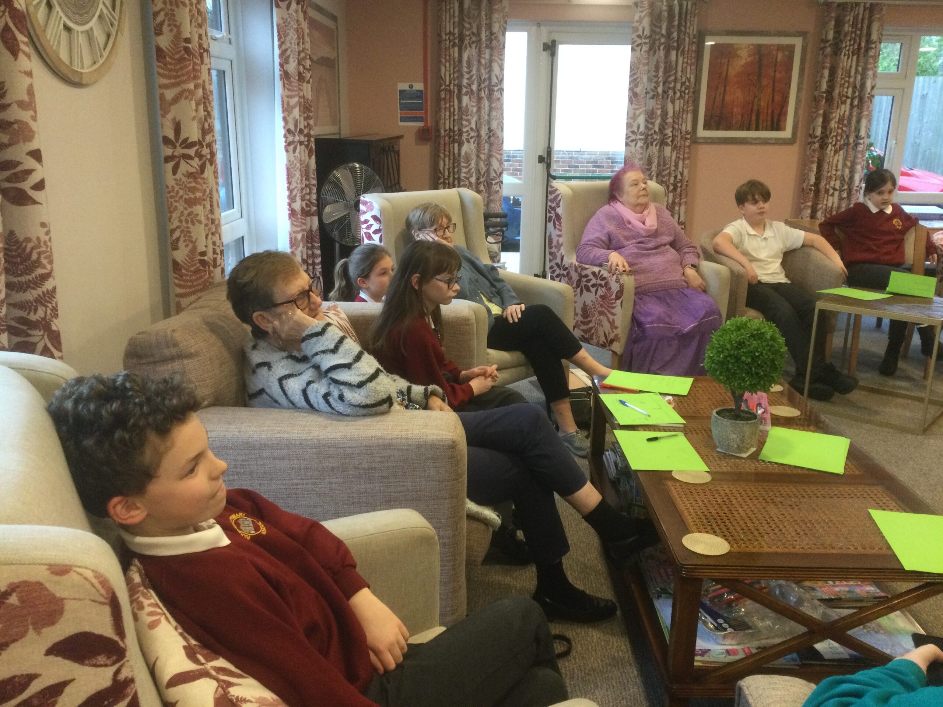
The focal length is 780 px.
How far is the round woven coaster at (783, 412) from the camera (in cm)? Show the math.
Edge pixels: (769, 410), (800, 413)
Real span ~ 9.2 cm
Apparent span = sqrt((800 - 769)**2 + (413 - 410)**2) = 31 px
Depth = focal length * real span / apparent span = 780 * 9.2 / 31 = 231.5 cm
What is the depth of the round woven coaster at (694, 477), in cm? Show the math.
Edge pixels: (673, 476), (711, 477)
Real span ~ 9.3 cm
Apparent span = sqrt((711 - 673)**2 + (477 - 476)**2) = 38 px
Depth = focal length * real span / apparent span = 780 * 9.3 / 38 = 190.9 cm
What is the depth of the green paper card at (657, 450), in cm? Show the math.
Edge pixels: (614, 431), (707, 470)
Real span ~ 26.2 cm
Apparent span = sqrt((707 - 614)**2 + (470 - 431)**2) = 101 px
Depth = focal length * real span / apparent span = 780 * 26.2 / 101 = 202.3 cm
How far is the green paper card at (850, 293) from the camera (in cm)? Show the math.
Edge pixels: (818, 291), (890, 296)
Real span ~ 33.1 cm
Apparent span = sqrt((890 - 818)**2 + (296 - 291)**2) = 72 px
Depth = focal length * real span / apparent span = 780 * 33.1 / 72 = 358.6 cm
